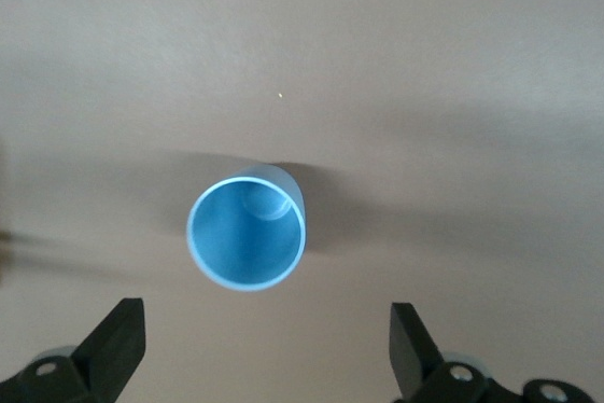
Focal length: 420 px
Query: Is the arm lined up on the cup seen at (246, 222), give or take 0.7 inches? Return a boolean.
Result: False
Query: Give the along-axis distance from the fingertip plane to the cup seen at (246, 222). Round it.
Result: The remaining forward travel before the fingers are even with the cup seen at (246, 222) is 20 centimetres.
